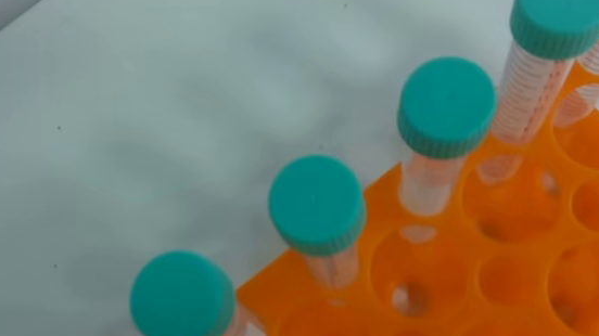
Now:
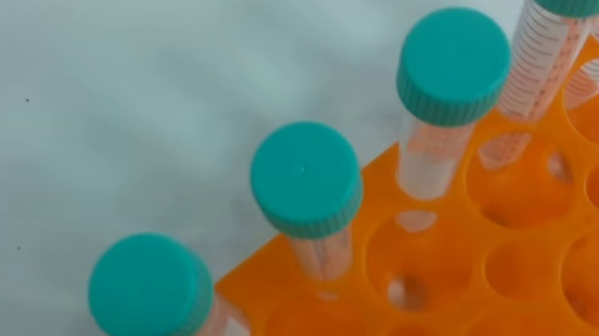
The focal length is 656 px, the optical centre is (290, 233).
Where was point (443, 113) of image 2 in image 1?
[435, 147]
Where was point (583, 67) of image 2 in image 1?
[574, 90]
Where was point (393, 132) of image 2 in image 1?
[397, 153]
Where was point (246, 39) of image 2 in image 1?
[262, 62]
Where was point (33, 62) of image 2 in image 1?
[64, 84]
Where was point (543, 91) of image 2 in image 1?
[531, 118]
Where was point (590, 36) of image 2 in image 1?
[577, 66]
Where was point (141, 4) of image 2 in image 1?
[164, 30]
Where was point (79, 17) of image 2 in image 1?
[107, 42]
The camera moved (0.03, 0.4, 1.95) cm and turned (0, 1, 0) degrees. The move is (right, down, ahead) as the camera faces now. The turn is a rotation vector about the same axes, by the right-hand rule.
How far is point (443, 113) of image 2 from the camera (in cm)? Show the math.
Same point in image 1: (435, 147)
Lens distortion: small
Without the rotation = (435, 147) rotated by (0, -1, 0) degrees = (423, 147)
Disparity in y = 147 - 113 = 34 px
Pixels from centre = 147 - 233 = -86 px
Depth = (focal length * move down - pixels from centre * move ahead) / disparity = (656 * 0.4 - (-86) * 1.95) / 34 = (262.4 - (-167.7)) / 34 = 430.1 / 34 = 12.7 cm
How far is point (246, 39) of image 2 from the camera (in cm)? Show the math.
Same point in image 1: (262, 62)
Lens distortion: small
Without the rotation = (262, 62) rotated by (0, -1, 0) degrees = (251, 62)
Disparity in y = 62 - 39 = 23 px
Pixels from centre = 62 - 233 = -171 px
Depth = (focal length * move down - pixels from centre * move ahead) / disparity = (656 * 0.4 - (-171) * 1.95) / 23 = (262.4 - (-333.45)) / 23 = 595.85 / 23 = 25.9 cm
